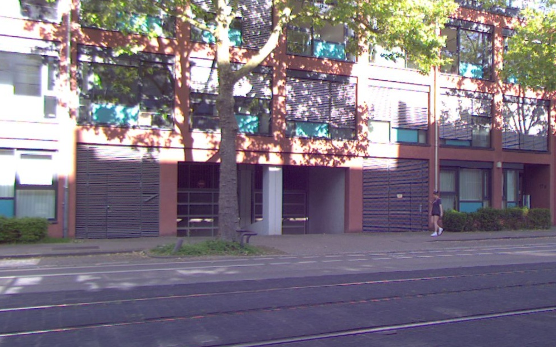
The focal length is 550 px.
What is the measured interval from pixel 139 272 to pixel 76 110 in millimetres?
10239

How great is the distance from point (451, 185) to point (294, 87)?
29.0 ft

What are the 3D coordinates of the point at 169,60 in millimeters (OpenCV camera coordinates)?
(-3873, -3968, 20814)

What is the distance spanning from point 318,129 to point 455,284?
15.0 meters

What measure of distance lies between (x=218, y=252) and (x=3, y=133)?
861 centimetres

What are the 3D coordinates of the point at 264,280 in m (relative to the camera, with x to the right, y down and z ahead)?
(-0.21, 1.65, 8.78)

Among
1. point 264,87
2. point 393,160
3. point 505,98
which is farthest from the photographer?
point 505,98

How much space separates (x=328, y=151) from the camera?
22786 mm

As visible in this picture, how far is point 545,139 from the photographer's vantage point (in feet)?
88.7

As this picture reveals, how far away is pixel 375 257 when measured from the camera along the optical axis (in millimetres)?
13613

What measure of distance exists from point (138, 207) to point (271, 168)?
525 centimetres

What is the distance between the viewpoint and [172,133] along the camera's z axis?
20622 mm

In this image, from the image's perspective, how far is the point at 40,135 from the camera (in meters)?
19.2

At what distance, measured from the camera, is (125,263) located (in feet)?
44.4

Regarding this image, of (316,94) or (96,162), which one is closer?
(96,162)

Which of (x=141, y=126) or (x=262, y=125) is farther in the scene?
(x=262, y=125)

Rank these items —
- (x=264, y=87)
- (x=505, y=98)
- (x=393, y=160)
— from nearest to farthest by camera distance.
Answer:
(x=264, y=87), (x=393, y=160), (x=505, y=98)

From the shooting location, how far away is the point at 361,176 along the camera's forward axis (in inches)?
921

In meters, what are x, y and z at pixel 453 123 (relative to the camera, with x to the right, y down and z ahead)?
(8.26, -2.28, 25.09)

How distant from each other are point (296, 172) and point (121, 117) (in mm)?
10728

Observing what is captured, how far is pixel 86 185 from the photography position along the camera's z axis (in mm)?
19750

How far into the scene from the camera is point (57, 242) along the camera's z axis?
668 inches

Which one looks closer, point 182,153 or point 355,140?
point 182,153
